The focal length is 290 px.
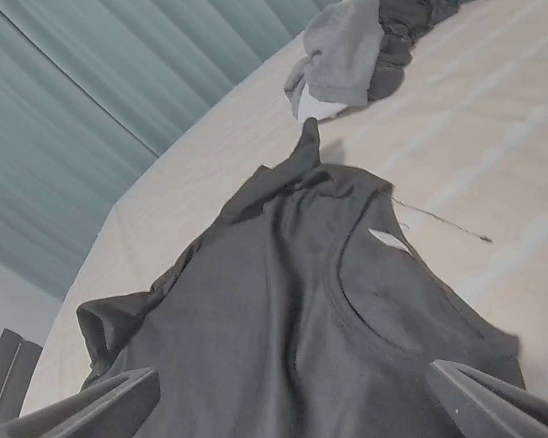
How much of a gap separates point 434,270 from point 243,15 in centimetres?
155.7

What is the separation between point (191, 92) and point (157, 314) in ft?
4.535

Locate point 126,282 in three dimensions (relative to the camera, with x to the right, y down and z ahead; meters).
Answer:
(-0.301, 0.129, 0.563)

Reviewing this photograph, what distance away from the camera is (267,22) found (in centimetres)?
133.5

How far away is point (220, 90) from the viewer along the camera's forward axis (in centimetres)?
149.6

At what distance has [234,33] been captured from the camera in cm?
134.4

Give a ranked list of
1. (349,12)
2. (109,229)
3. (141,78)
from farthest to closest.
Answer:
(141,78) > (109,229) > (349,12)

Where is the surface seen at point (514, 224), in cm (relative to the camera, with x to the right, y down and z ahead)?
(15.5, 0.3, 15.7)

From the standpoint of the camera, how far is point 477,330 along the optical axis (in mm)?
135

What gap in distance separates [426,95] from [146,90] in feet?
4.974

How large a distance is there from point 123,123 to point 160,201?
3.355 feet

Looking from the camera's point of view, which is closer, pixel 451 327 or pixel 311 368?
pixel 451 327

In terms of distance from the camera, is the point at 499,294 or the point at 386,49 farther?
the point at 386,49

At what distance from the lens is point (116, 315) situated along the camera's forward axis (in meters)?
0.378

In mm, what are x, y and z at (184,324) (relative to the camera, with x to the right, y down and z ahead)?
(-108, 126, 335)

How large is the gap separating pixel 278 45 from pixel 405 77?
4.196 ft

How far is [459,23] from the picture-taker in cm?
35.2

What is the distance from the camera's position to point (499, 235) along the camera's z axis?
6.32 inches

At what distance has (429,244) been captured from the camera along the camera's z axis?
0.195 m

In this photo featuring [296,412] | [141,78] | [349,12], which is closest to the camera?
[296,412]

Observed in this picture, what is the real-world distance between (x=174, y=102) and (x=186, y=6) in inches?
19.67

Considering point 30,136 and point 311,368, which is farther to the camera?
point 30,136

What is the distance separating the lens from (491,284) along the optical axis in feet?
0.484
